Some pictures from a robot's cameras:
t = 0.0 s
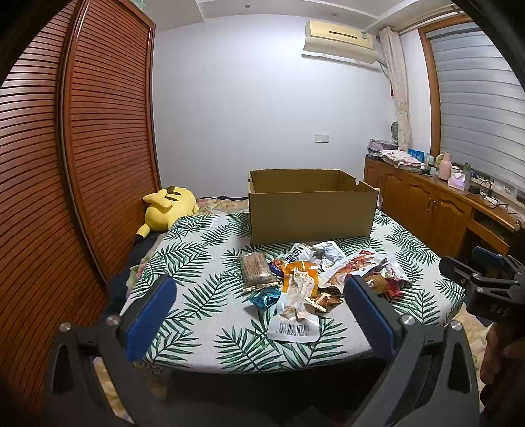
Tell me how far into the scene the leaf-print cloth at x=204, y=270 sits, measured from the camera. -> 14.8 inches
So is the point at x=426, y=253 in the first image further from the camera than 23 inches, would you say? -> no
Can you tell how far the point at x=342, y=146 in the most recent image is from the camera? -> 83.4 inches
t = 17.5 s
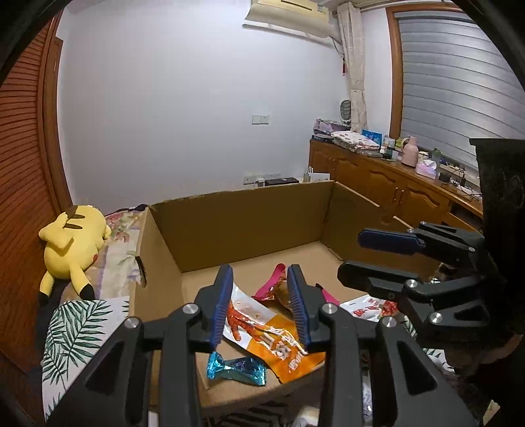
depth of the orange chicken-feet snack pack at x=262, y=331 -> 8.1 inches
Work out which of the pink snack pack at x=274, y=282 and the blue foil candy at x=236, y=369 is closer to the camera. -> the blue foil candy
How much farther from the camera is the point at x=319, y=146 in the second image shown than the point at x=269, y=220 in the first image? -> 59.1 inches
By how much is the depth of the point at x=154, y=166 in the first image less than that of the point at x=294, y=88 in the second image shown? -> 22.9 inches
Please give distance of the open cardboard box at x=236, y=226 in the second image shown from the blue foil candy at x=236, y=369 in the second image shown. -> 7.8 inches
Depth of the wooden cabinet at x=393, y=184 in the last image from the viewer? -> 48.0 inches
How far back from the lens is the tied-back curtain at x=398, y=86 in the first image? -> 57.3 inches
